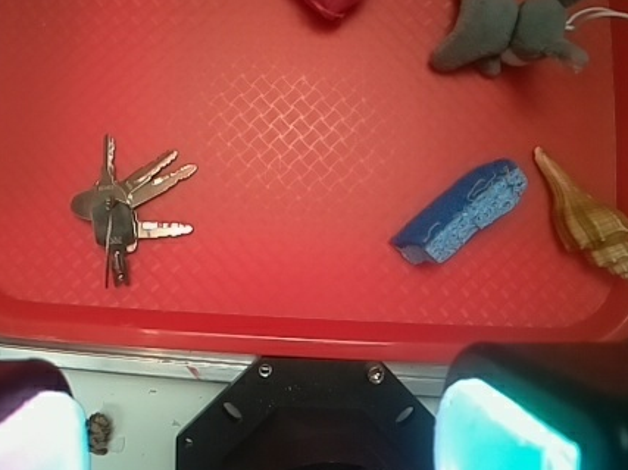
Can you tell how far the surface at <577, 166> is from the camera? 13.0 inches
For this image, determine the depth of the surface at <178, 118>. 11.8 inches
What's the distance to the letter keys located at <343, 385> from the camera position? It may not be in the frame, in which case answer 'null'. null
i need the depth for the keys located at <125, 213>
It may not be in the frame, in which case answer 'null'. 11.4 inches
